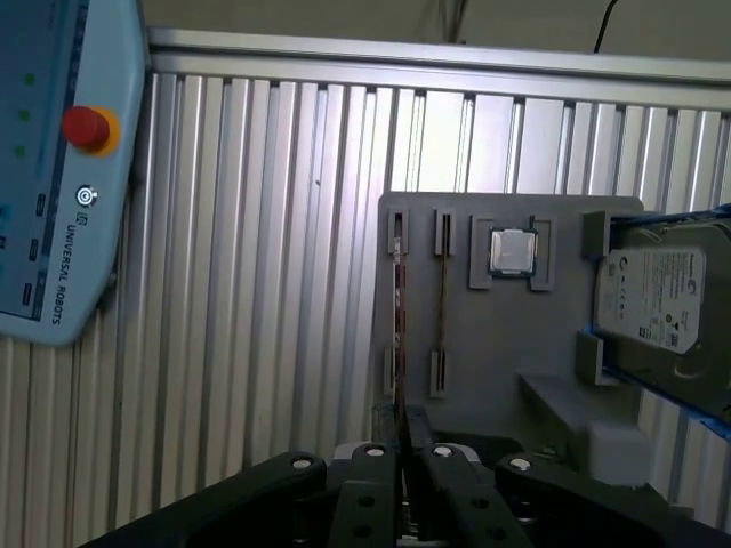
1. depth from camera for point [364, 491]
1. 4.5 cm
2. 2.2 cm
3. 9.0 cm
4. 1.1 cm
3
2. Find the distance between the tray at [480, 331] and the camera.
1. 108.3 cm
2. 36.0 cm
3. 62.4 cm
2
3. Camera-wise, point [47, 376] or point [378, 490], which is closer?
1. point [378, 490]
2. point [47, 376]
1
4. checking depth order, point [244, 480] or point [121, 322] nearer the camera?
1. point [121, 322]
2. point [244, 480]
2
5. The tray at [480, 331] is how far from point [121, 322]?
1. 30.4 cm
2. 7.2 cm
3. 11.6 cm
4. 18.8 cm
1
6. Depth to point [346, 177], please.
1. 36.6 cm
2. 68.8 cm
1
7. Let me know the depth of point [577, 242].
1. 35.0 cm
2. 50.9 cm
1
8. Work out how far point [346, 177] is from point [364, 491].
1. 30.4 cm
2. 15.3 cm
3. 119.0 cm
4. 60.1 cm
1
